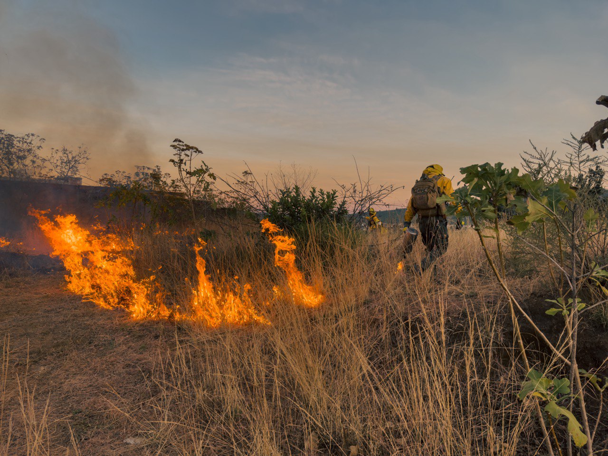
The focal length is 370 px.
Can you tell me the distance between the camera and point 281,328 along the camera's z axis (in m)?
3.86

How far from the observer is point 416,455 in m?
2.24

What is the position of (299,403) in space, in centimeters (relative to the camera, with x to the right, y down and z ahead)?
(-4, 130, 272)

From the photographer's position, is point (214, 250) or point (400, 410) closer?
point (400, 410)

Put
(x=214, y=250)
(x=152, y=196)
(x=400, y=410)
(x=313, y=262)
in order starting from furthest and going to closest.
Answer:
(x=152, y=196), (x=214, y=250), (x=313, y=262), (x=400, y=410)

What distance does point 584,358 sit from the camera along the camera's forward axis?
283 cm

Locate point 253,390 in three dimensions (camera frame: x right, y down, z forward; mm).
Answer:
(-410, 1332, 3014)

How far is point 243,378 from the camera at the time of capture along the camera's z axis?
3.29m

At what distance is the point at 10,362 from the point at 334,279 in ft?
12.7

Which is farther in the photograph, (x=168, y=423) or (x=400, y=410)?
(x=168, y=423)

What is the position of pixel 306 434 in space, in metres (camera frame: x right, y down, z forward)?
(0.02, 1.39, 2.48)

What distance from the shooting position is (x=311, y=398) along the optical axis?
259 cm

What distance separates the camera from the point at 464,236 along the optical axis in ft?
26.3

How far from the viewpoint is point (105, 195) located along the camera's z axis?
1115 cm

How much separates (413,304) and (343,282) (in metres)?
0.93

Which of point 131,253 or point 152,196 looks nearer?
point 131,253

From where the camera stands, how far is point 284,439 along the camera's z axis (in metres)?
2.51

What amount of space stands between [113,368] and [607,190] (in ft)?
18.2

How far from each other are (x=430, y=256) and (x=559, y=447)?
159 inches

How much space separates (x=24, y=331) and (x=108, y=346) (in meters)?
1.52

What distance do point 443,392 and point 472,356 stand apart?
646 mm

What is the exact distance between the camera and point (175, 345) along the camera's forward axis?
4.21m

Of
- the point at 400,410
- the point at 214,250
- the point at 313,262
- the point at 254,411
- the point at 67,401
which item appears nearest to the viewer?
the point at 400,410
